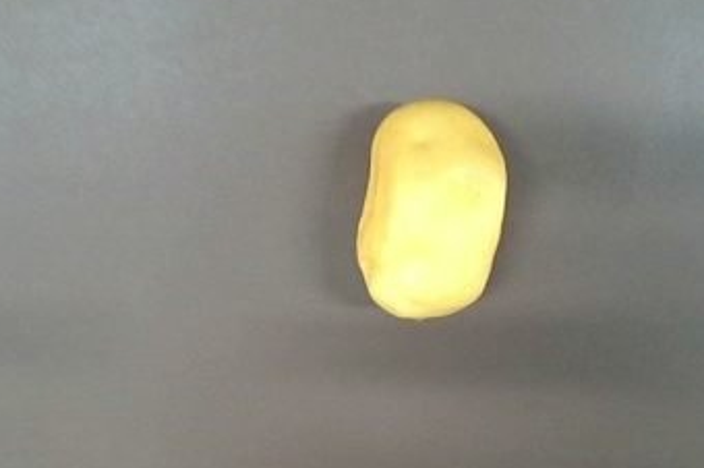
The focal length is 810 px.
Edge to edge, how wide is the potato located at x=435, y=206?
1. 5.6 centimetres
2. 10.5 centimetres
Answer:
1
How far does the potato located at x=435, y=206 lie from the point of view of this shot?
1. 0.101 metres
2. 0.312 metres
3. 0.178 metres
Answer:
2
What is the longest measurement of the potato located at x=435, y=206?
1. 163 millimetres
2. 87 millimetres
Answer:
2
